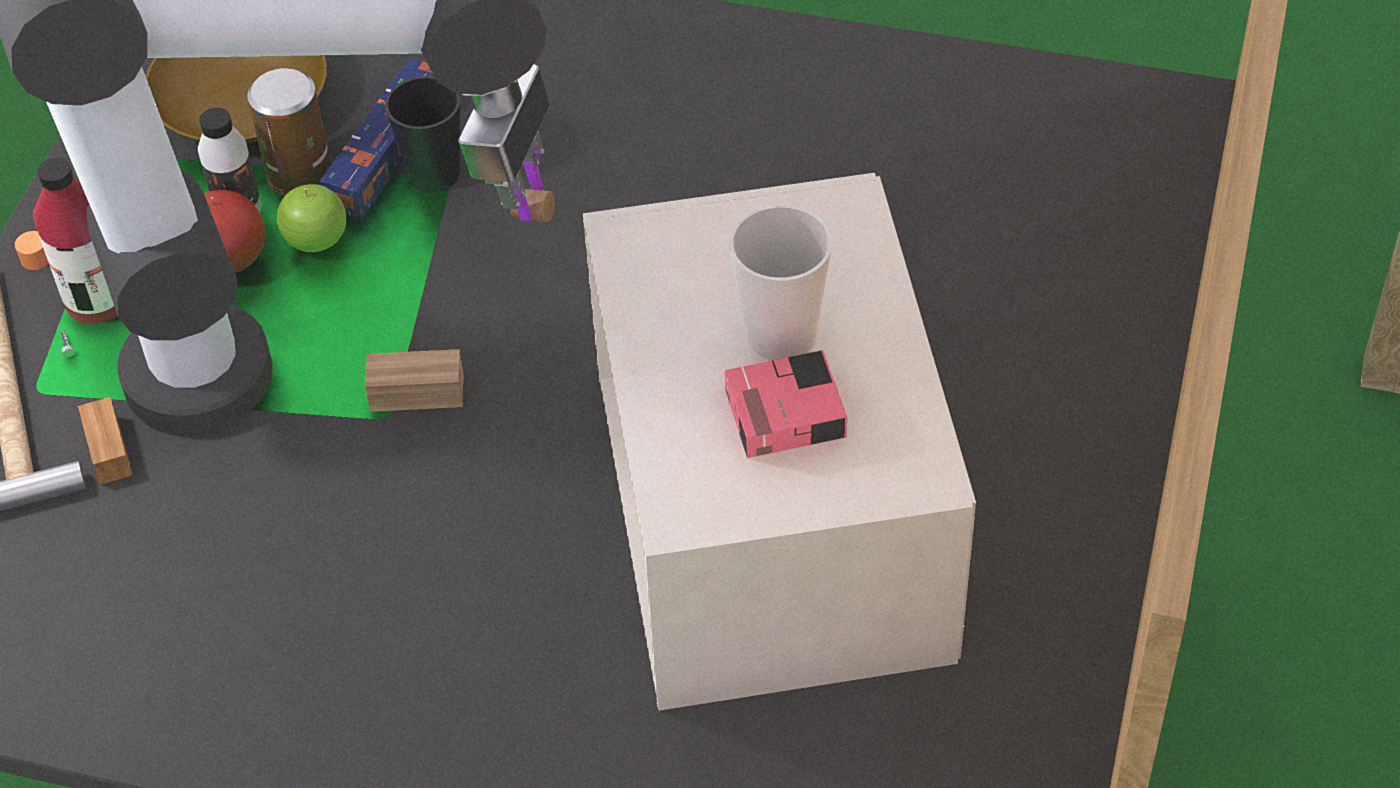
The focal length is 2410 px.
What is the depth value of the can at column 289, row 129 in m? Answer in JSON.
Answer: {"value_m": 2.4}
From the camera, how far is the bottle at column 71, row 244 in m? Answer in JSON.
Answer: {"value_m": 2.2}
When you look at this picture and think about how far things are from the camera, which would you say is nearer, the spot at column 1389, row 688 or the block at column 414, row 380? Answer in JSON.
Answer: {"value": "block at column 414, row 380"}
How far are the block at column 414, row 380 and the bottle at column 71, row 244 from each other in m? Answer in JSON.
Answer: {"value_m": 0.3}
